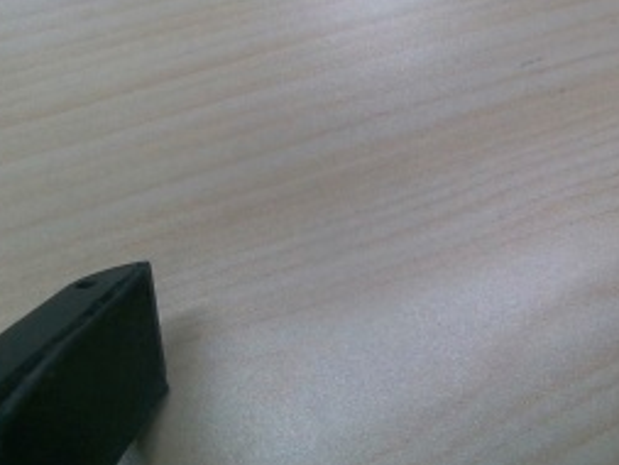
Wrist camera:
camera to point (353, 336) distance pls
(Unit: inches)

Looks like 4.3 inches.

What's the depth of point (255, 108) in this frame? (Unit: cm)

13.8 centimetres.

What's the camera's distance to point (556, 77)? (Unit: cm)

13.7 centimetres.

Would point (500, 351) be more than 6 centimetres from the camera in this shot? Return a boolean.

True

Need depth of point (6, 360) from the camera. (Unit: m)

0.063 metres or so.

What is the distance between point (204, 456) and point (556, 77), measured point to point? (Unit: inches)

It's about 4.9 inches.

